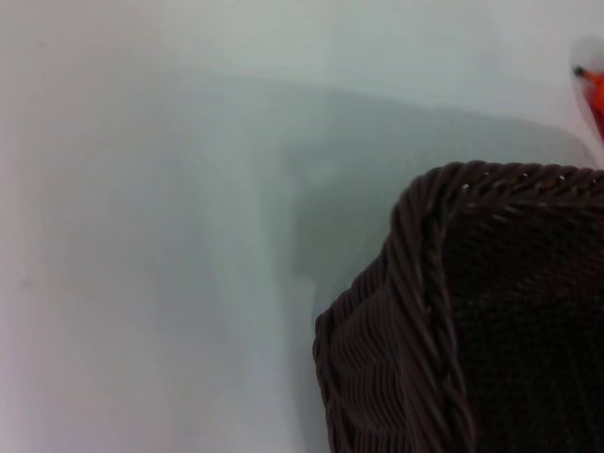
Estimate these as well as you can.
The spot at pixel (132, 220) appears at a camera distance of 24.0cm.
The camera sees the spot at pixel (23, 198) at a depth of 22.6cm.
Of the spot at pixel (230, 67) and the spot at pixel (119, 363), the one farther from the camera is the spot at pixel (230, 67).
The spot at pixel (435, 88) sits 32.6cm from the camera.
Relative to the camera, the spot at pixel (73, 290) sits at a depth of 22.5cm.
